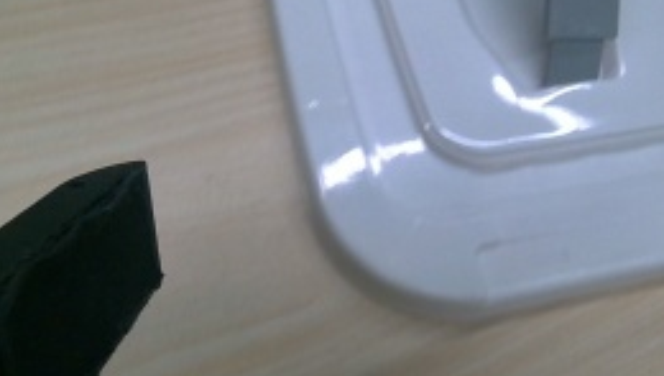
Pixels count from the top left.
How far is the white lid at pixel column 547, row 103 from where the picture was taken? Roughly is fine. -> 6 inches
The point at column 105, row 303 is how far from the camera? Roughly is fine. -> 3 inches
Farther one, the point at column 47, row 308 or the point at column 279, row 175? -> the point at column 279, row 175
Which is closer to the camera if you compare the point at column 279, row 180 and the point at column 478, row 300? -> the point at column 478, row 300
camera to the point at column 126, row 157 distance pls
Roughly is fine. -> 7 inches
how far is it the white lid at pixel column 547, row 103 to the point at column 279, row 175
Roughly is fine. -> 3 inches
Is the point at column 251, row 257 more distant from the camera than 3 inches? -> yes
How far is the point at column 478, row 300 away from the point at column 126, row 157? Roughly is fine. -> 4 inches
